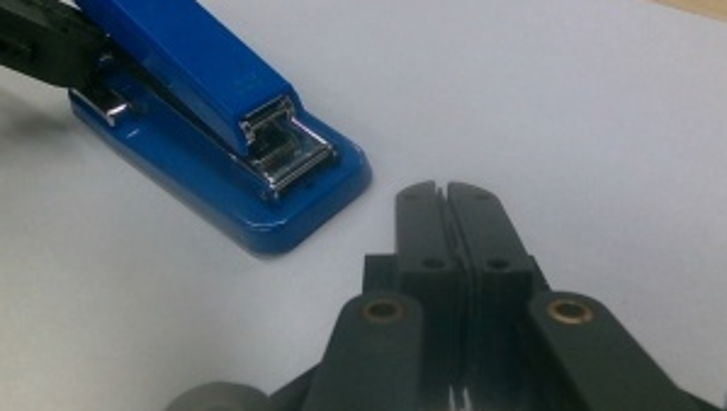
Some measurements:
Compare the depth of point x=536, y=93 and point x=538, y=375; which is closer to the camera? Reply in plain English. Checking point x=536, y=93 against point x=538, y=375, the one with less depth is point x=538, y=375.
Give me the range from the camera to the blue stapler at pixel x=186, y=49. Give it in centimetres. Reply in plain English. The depth of the blue stapler at pixel x=186, y=49 is 16.4 cm.
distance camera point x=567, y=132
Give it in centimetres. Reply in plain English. The camera is separated from point x=567, y=132 by 18.8 cm.
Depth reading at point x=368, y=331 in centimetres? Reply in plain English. The camera sees point x=368, y=331 at a depth of 6.3 cm.
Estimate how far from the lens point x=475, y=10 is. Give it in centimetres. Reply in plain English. The photo places point x=475, y=10 at a depth of 25.3 cm.
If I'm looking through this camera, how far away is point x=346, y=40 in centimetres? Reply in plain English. The estimated depth of point x=346, y=40 from the camera is 24.5 cm.
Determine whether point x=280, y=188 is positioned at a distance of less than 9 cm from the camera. No
